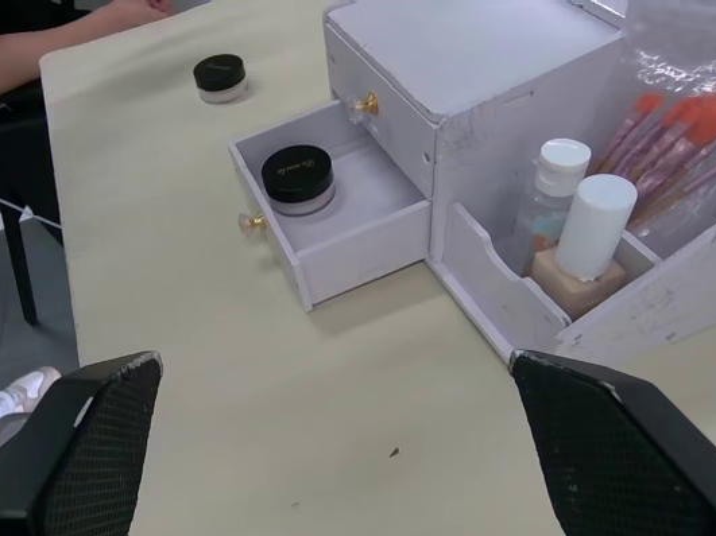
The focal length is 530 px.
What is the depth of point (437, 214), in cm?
31.4
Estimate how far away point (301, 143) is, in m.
0.41
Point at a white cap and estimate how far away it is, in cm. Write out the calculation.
Pixel: (604, 201)
Edge pixels: (572, 275), (615, 176)
Size in the image = √((615 − 572)² + (275 − 176)²) = 108 px
True size ≈ 4.7 cm
Depth = focal length × true size / size in the image = 530 × 4.7 / 108 = 23.1 cm
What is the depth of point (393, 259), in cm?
34.3
